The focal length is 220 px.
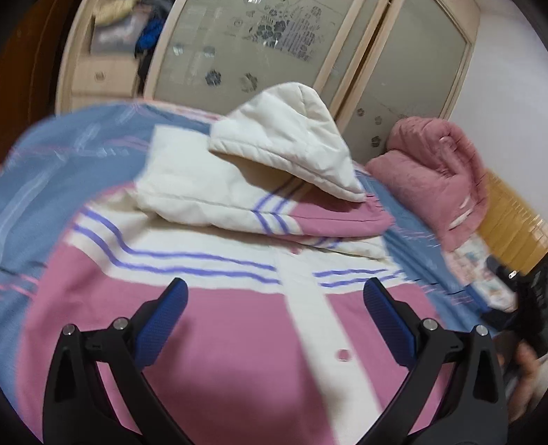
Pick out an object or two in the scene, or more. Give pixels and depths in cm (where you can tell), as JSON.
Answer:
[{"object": "blue bedsheet", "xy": [55, 164]}, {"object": "cream wardrobe", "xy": [260, 49], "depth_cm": 73.2}, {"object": "rolled pink quilt", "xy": [438, 171], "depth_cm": 73.2}]

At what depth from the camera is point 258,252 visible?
269mm

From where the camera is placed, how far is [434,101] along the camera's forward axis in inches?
39.28

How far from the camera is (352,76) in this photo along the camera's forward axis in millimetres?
894

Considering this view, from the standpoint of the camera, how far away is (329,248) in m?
0.33

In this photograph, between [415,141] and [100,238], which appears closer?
[100,238]

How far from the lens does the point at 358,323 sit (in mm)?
221

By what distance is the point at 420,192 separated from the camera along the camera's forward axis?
72.7cm

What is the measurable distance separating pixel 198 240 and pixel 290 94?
0.26m

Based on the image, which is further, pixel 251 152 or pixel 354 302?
pixel 251 152

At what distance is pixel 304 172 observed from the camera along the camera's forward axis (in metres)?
0.27

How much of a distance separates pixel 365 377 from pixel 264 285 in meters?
0.15

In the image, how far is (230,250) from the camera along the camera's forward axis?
9.60 inches

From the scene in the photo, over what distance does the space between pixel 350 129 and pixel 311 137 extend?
3.178ft

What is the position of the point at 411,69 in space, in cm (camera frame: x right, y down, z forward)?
(83.7, -92.6, 84.6)

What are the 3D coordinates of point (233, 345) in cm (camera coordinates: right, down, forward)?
(-3.2, 9.9, 15.0)

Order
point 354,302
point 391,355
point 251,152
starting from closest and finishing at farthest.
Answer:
point 391,355 → point 354,302 → point 251,152

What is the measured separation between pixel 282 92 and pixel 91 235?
0.33 meters
